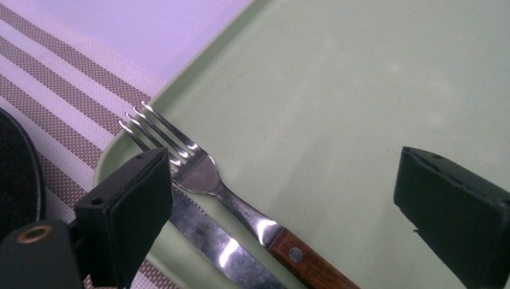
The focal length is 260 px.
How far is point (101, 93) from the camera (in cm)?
17.8
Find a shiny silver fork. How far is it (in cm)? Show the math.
Position in the image: (195, 175)
Opposite edges: (187, 190), (214, 162)
Span in pixels = √((214 − 187)² + (190 − 162)²) = 39 px
True span ≈ 2.2 cm
Distance = focal length × true span ÷ span in pixels = 260 × 2.2 ÷ 39 = 14.7 cm
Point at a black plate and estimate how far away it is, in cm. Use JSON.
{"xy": [22, 186], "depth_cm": 12.9}
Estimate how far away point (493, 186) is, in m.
0.067
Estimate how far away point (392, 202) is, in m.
0.136
